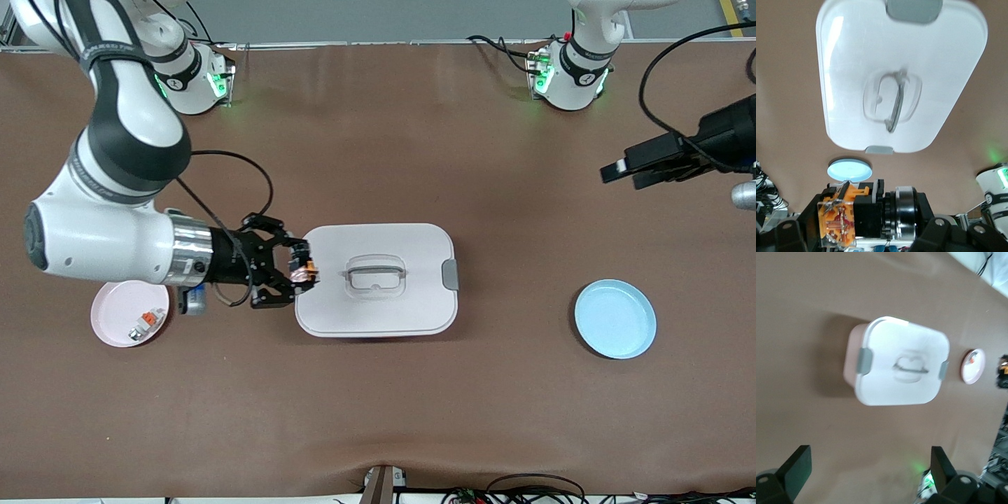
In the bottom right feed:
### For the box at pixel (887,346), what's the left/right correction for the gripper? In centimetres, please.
2.0 centimetres to the right, more or less.

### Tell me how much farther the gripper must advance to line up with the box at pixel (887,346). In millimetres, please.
381 millimetres or so.

